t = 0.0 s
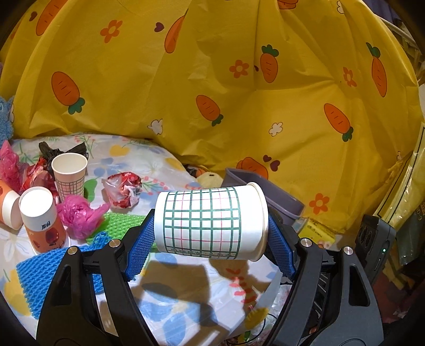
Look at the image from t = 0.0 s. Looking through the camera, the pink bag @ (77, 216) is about 148 mm away.
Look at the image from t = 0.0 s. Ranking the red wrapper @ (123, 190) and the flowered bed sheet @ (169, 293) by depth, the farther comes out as the red wrapper.
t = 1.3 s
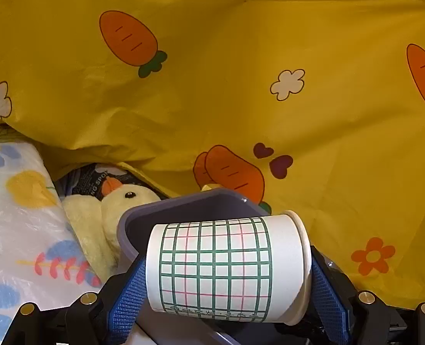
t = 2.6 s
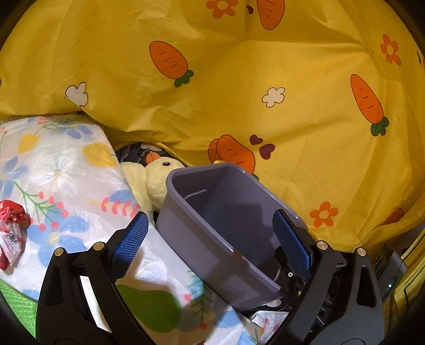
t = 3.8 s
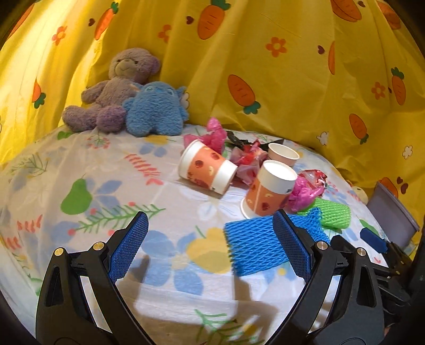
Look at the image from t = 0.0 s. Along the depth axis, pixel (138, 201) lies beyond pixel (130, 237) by 225 mm.
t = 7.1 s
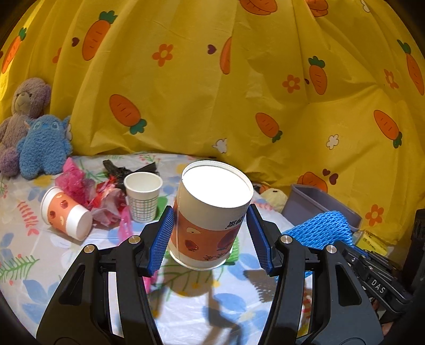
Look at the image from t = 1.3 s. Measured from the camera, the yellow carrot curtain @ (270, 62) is 400 mm away.
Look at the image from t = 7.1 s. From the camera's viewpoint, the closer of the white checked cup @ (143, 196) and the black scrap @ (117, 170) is the white checked cup.
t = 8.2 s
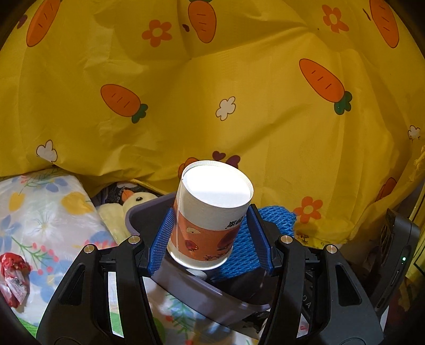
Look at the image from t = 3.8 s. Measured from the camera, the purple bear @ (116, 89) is 439 mm away.
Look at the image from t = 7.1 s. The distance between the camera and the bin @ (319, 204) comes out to 309 mm.
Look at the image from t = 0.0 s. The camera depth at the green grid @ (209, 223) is 100 mm.
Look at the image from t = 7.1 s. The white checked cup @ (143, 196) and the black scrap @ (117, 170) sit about 178 mm from each other.
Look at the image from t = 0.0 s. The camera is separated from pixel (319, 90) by 486 mm.
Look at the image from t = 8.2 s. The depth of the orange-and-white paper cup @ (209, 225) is 101 mm.
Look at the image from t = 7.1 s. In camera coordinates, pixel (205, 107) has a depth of 467 mm.
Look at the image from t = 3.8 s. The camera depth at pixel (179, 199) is 241 mm.
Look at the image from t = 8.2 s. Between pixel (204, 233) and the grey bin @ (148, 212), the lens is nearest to pixel (204, 233).
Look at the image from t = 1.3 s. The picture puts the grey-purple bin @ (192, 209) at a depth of 290 mm.
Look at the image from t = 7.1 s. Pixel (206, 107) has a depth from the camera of 466 mm.
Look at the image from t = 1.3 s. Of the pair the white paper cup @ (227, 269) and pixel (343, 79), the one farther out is pixel (343, 79).
